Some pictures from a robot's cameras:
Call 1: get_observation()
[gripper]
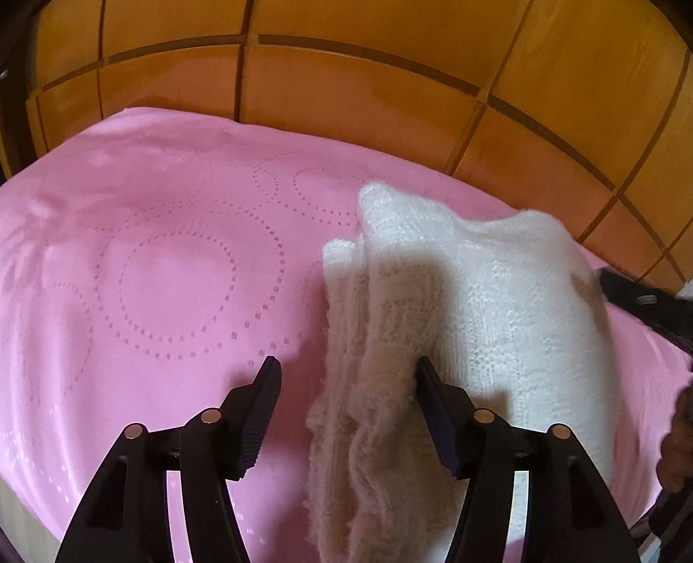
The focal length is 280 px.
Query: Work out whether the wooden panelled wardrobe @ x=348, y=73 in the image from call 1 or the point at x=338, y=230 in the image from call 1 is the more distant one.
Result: wooden panelled wardrobe @ x=348, y=73 in the image from call 1
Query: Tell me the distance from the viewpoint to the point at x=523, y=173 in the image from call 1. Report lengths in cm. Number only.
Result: 43.0
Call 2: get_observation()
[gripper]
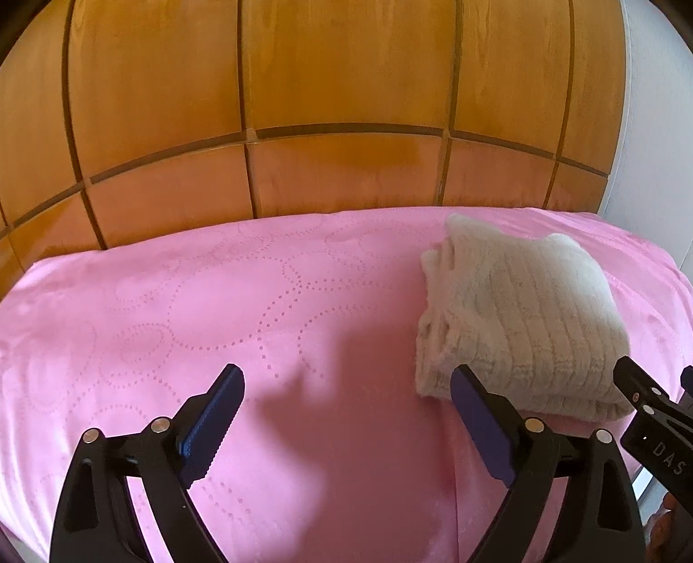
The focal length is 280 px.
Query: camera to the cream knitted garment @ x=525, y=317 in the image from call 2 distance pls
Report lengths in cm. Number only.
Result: 18.4
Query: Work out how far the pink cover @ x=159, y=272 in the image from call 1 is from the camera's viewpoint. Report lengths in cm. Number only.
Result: 18.9
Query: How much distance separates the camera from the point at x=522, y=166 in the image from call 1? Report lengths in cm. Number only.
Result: 41.9
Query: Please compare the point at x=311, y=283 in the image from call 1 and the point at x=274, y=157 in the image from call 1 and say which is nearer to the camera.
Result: point at x=311, y=283 in the image from call 1
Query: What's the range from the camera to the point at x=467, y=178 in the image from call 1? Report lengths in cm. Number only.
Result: 46.1
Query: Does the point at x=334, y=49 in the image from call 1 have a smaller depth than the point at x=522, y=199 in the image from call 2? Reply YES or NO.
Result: YES
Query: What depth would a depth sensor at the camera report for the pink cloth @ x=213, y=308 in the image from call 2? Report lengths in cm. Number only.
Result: 29.4
